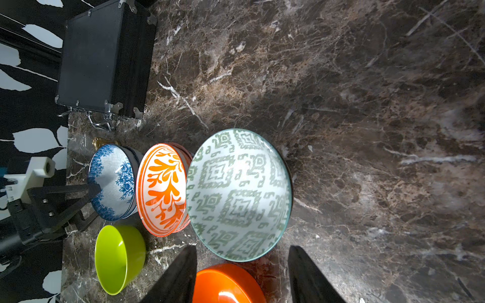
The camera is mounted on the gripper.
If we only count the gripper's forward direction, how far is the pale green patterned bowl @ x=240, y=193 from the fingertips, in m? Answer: Approximately 0.111 m.
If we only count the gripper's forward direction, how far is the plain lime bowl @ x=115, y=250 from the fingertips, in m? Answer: Approximately 0.170 m.
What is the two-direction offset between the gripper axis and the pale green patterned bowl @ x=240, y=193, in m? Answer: Move the gripper 0.001 m to the left and 0.048 m down.
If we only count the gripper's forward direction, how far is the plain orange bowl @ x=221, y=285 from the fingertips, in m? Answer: Approximately 0.069 m.
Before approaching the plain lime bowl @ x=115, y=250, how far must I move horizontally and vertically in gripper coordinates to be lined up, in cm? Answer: The in-plane displacement from the gripper axis to the plain lime bowl @ x=115, y=250 amounts to 26.3 cm to the left and 23.6 cm down.
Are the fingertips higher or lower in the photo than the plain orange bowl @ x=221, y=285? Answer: The fingertips are higher in the photo.
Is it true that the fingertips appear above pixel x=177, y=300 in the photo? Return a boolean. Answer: True.
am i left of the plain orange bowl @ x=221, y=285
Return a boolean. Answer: false
